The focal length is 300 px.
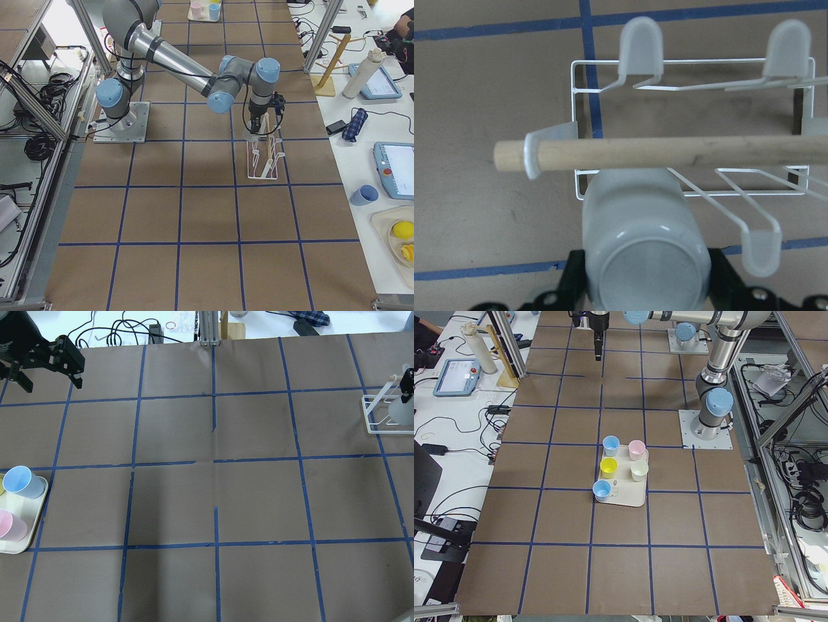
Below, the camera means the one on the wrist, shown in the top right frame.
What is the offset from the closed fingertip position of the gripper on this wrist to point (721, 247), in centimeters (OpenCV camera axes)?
(9.1, 3.8, 15.5)

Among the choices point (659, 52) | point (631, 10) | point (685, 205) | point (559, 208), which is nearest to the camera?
point (659, 52)

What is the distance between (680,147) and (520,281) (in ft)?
0.882

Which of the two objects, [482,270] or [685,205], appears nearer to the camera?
[685,205]

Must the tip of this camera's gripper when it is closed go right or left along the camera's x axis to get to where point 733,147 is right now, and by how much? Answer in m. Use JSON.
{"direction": "right", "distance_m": 0.034}

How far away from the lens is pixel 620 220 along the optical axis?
0.448ft

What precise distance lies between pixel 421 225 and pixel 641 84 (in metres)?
0.264

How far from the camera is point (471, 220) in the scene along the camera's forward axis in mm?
306

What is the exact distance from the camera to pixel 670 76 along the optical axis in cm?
29.0

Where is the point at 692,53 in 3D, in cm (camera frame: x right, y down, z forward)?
(6.7, -9.8, 28.8)

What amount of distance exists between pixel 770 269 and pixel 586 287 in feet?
0.311

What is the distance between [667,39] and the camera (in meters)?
0.286

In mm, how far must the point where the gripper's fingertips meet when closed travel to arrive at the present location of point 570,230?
164

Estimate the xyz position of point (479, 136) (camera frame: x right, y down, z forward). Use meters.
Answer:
(-0.141, -0.018, 0.296)

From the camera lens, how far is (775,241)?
0.151 meters

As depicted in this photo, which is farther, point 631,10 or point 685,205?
point 631,10

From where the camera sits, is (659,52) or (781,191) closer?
(659,52)

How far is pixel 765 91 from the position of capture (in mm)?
294

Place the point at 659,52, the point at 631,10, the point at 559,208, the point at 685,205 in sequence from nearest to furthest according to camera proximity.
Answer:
the point at 659,52
the point at 685,205
the point at 631,10
the point at 559,208

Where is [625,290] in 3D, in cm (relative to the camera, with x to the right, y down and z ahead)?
(0.1, 6.0, 13.3)

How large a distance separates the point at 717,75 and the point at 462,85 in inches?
9.70

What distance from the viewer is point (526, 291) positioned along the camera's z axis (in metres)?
0.317

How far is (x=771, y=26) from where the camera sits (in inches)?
11.27

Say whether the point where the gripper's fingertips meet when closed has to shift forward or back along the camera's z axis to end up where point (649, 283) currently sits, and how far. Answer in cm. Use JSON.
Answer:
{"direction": "back", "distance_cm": 2.7}

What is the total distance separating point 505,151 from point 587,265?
0.200 feet

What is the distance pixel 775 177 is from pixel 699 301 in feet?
0.696

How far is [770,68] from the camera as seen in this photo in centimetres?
13.8
